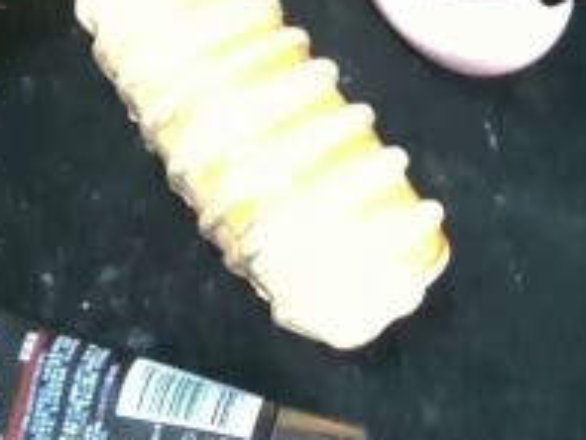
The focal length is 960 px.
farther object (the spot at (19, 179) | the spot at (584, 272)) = spot at (584, 272)
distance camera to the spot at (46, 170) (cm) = 30
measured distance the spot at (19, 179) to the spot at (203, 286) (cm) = 7
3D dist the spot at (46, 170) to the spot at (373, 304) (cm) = 11
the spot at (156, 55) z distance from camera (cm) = 29
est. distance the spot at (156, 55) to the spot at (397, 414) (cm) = 13
